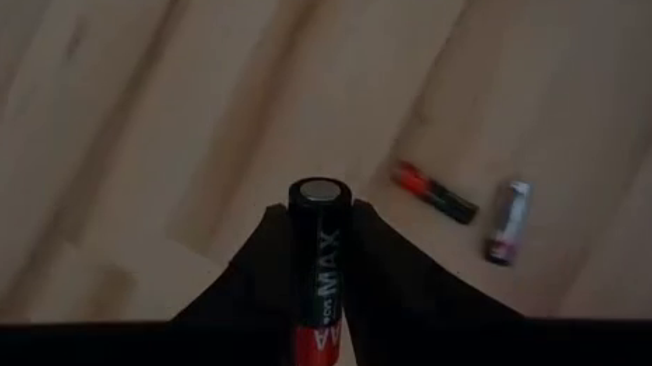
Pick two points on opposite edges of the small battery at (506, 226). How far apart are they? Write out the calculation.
Actual size ≈ 4.9 cm
Endpoints: (496, 264), (520, 182)
Apparent size = √((520 − 496)² + (264 − 182)²) = 85 px
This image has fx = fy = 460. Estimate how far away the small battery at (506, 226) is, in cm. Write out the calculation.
Distance = focal length × actual size ÷ apparent size = 460 × 4.9 ÷ 85 = 26.5 cm
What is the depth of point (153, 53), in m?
0.245
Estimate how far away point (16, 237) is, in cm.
25.2
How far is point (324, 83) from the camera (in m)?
0.249
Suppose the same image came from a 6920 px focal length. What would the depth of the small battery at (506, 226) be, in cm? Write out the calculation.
Distance = focal length × actual size ÷ apparent size = 6920 × 4.9 ÷ 85 = 398.9 cm
